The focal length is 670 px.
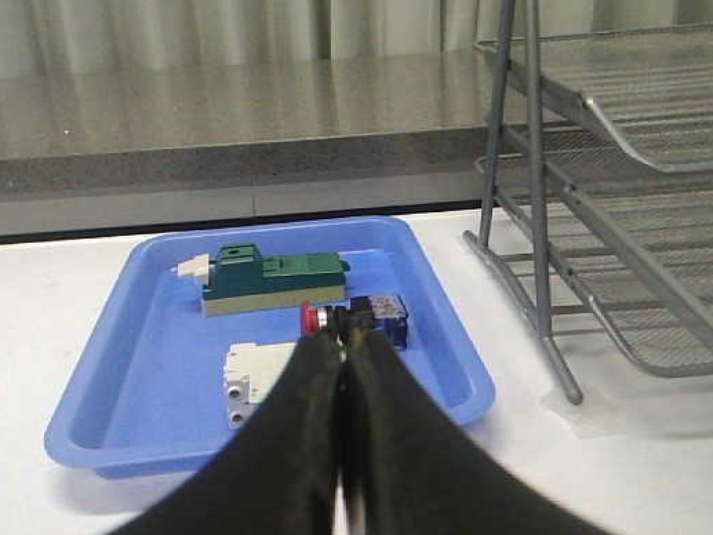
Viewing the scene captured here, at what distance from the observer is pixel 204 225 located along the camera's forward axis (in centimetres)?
74.4

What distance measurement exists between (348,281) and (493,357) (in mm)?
160

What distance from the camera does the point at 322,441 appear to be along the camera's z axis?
0.286 ft

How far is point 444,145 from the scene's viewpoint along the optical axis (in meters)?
0.719

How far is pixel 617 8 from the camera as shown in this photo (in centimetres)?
126.1

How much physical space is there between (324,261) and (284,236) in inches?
3.55

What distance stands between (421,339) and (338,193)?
275 millimetres

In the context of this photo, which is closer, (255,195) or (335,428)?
(335,428)

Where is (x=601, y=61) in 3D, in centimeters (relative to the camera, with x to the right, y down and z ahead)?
(23.3, -19.6, 64.1)

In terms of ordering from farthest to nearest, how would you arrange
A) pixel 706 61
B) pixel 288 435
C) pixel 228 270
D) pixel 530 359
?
pixel 706 61 > pixel 228 270 > pixel 530 359 > pixel 288 435

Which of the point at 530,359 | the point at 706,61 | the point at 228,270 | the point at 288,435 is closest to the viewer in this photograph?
the point at 288,435

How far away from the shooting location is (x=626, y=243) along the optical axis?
0.351 metres

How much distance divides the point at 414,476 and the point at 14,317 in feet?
1.914

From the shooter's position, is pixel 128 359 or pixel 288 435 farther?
pixel 128 359

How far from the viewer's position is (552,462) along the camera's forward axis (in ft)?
1.300

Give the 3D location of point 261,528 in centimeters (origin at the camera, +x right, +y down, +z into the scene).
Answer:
(-0.9, 2.5, 6.7)

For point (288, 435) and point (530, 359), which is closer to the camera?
point (288, 435)

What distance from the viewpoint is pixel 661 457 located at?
1.300ft

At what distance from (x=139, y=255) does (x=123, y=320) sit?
10.7cm

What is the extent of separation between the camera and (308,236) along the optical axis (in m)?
0.652

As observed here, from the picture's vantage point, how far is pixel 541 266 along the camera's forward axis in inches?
18.53

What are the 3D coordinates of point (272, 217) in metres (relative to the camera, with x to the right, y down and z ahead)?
(-0.093, -0.056, 0.745)

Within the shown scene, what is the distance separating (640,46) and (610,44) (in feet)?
0.098
